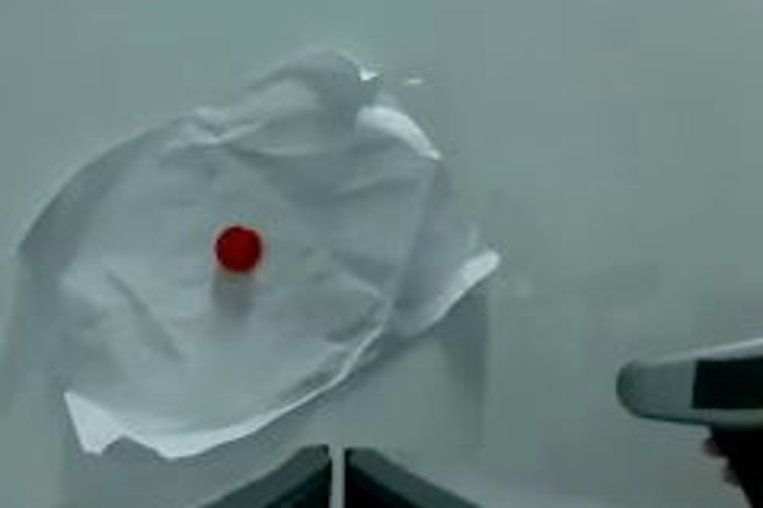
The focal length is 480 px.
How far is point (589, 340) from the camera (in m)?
0.318
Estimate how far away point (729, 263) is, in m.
0.340
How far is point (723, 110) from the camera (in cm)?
37.1
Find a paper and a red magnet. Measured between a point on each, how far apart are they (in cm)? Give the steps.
Paper: pixel (180, 353), depth ≈ 29.5 cm
Red magnet: pixel (237, 244), depth ≈ 31.0 cm
Offset across the image ≈ 7.8 cm
Depth offset = 31.0 - 29.5 = 1.5 cm
Distance = √(offset across the image² + depth offset²) = √(7.8² + 1.5²) = 7.9 cm
